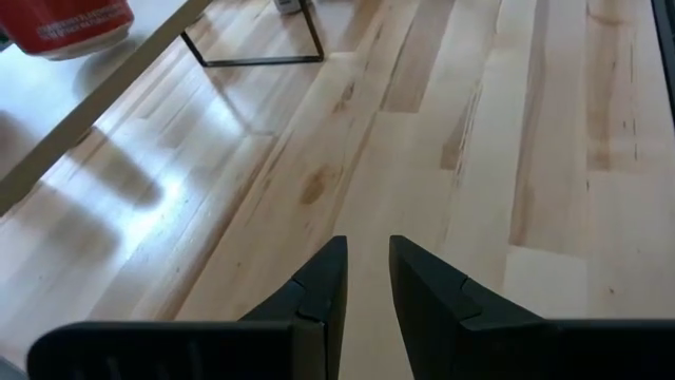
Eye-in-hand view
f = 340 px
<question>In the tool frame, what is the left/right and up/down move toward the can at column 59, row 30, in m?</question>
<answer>left by 0.170, then up by 0.077</answer>
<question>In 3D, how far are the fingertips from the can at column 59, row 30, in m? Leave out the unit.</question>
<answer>0.219</answer>
